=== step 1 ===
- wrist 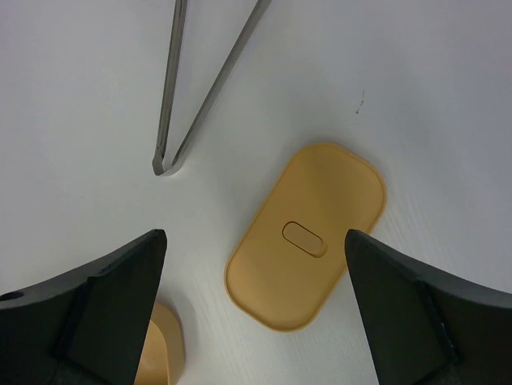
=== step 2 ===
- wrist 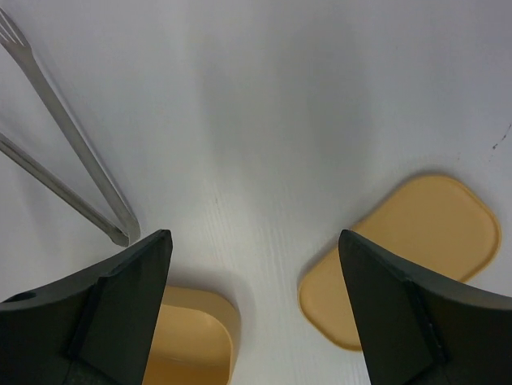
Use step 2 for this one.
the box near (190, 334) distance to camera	35 centimetres
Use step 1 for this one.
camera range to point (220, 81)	34 centimetres
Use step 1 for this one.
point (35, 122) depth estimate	38 centimetres
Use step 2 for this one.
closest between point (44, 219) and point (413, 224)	point (413, 224)
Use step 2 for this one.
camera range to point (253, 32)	28 centimetres
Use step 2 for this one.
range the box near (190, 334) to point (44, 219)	21 centimetres
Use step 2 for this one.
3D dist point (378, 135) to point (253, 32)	14 centimetres
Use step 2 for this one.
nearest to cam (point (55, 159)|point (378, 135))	point (378, 135)
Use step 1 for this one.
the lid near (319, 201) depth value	31 centimetres
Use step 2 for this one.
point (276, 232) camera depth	31 centimetres
